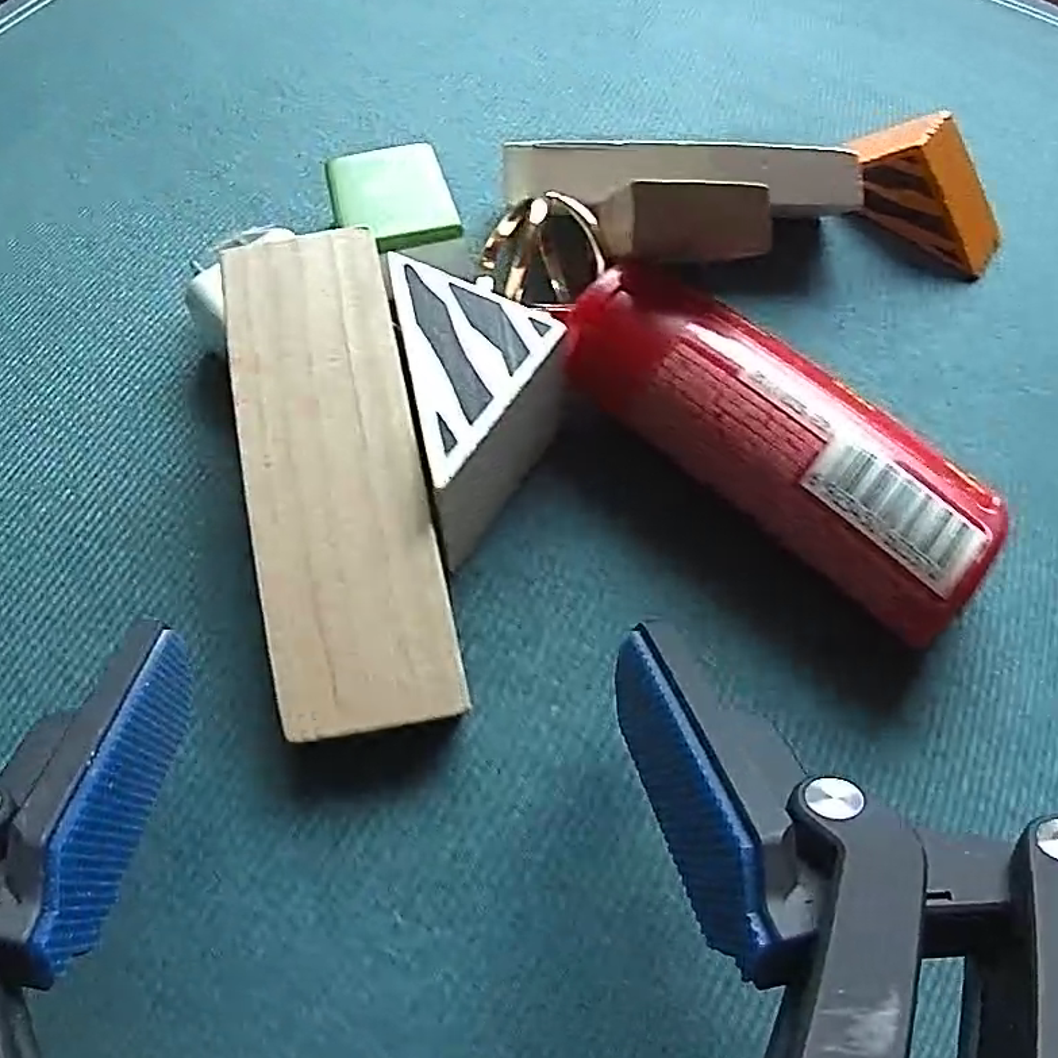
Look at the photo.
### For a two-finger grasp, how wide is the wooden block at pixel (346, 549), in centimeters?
2.9 cm

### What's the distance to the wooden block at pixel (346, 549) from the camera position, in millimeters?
131 mm

